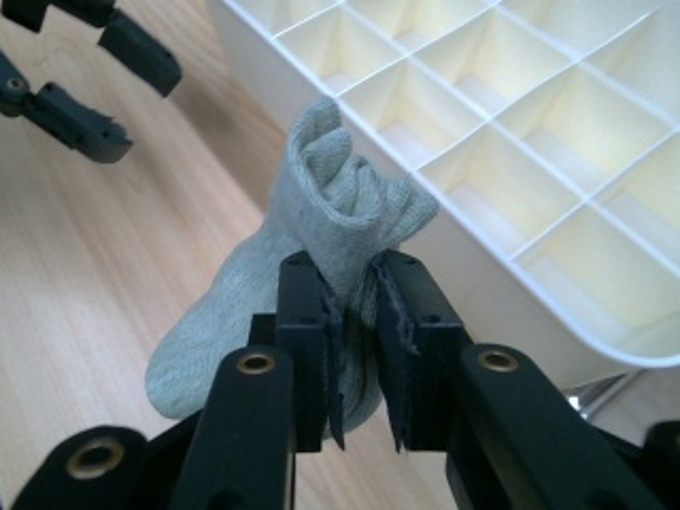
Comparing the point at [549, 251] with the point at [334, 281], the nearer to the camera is the point at [334, 281].
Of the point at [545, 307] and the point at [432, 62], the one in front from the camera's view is the point at [545, 307].
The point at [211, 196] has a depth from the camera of 26 centimeters.
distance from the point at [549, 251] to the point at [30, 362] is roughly 27 centimeters
